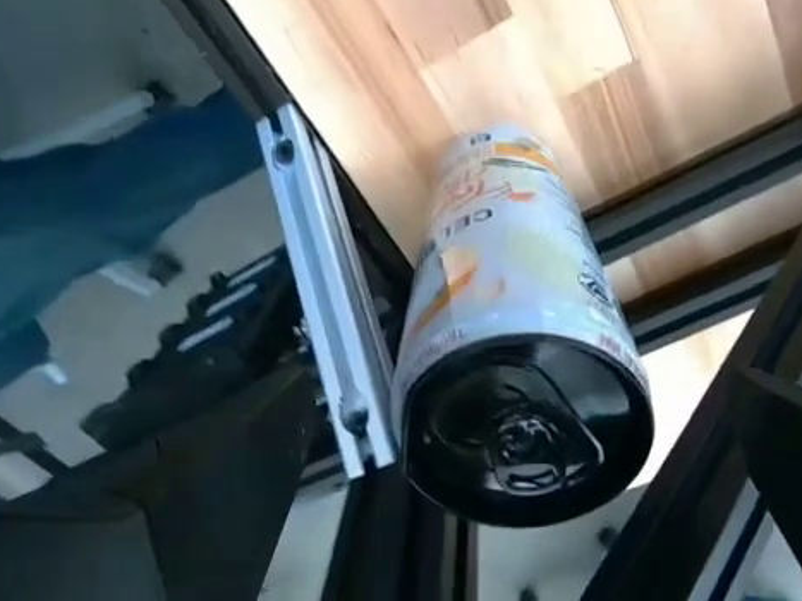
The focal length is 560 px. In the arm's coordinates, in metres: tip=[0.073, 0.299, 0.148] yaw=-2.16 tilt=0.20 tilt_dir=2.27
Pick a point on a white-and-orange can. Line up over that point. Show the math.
White-and-orange can: at (505, 309)
Going straight down, the gripper lands at: (534, 383)
Error right in the picture ~ -0.006 m
Error up in the picture ~ 0.013 m
Picture right, in the arm's axes = (cos(yaw), sin(yaw)) = (cos(-2.16), sin(-2.16)) = (-0.556, -0.831)
Picture up, in the arm's axes = (-sin(yaw), cos(yaw)) = (0.831, -0.556)
Move = error right * picture right + error up * picture up = -0.006 * (-0.556, -0.831) + 0.013 * (0.831, -0.556) = (0.014, -0.002) m
Target = tip + move = (0.073, 0.299) + (0.014, -0.002) = (0.087, 0.297) m
Distance to move = sqrt(0.014**2 + (-0.002)**2) = 0.014 m
Lined up already (within 0.02 m)? 0.014 < 0.02, so yes
